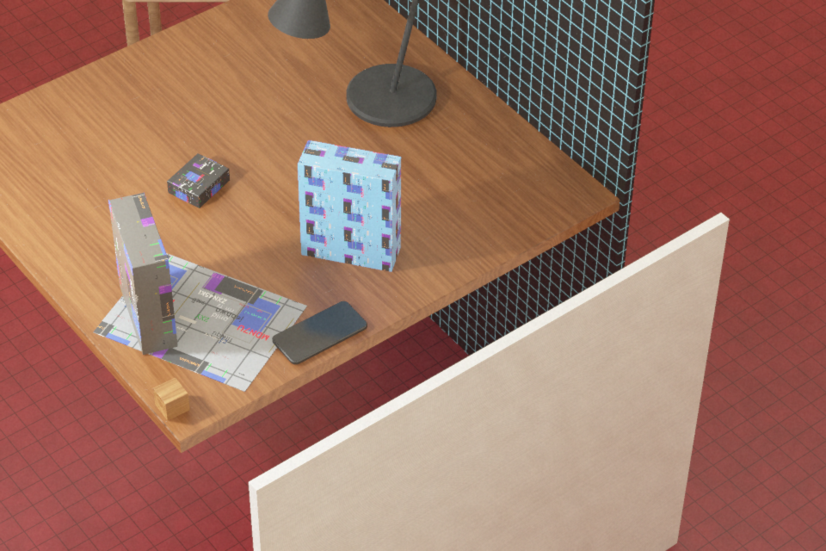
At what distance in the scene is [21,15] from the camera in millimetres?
5274

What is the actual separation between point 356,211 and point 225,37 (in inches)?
26.30

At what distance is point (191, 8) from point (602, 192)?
185.5cm

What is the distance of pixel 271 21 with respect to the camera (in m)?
3.659

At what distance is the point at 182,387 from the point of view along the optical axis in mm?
3375

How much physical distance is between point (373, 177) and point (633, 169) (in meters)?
0.500

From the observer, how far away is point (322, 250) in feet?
11.865

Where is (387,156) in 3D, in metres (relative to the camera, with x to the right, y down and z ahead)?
(-0.042, -0.196, 3.501)

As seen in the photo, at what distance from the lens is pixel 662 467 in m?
3.923

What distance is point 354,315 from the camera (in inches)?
138.93

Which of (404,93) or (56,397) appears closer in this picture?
(404,93)

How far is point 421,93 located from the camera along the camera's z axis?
3904 millimetres

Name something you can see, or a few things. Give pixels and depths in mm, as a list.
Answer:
- box (349, 205): 3523 mm

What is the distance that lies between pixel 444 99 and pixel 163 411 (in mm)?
888

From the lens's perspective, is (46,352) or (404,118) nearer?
(404,118)

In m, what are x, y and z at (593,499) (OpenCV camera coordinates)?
(0.324, 0.402, 3.827)

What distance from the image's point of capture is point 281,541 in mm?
3253

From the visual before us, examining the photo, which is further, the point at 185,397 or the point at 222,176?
the point at 222,176
